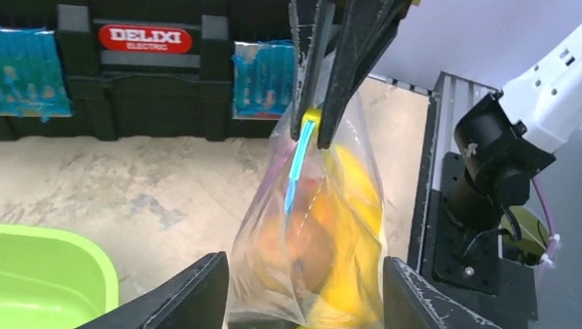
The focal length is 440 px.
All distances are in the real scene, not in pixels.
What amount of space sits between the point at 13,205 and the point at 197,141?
196 mm

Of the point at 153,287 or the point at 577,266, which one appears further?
the point at 577,266

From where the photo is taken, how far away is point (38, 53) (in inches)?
15.99

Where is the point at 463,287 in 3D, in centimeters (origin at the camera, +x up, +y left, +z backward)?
(-12.6, -17.7, -43.4)

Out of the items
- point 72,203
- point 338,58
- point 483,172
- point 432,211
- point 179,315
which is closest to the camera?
point 179,315

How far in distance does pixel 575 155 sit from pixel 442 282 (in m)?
0.335

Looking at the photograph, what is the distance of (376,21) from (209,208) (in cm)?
33.7

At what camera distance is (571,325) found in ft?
1.367

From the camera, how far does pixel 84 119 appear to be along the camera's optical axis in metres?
0.493

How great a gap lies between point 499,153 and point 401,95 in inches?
11.85

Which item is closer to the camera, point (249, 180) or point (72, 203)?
point (72, 203)

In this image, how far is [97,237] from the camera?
434mm

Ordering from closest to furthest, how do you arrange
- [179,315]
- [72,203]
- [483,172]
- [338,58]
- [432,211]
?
[179,315], [338,58], [483,172], [72,203], [432,211]

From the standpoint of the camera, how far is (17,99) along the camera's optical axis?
42.8cm

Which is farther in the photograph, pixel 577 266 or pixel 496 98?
pixel 577 266

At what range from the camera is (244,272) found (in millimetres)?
258

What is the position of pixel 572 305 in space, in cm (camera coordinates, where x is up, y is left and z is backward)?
(-14.9, -29.6, -43.4)

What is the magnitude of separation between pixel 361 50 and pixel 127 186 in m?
0.365

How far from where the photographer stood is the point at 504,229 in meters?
0.469

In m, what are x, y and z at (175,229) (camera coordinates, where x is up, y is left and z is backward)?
(-0.066, 0.116, -0.452)

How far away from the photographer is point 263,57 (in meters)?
0.439

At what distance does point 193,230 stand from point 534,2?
1.823ft

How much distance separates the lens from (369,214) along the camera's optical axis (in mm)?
277
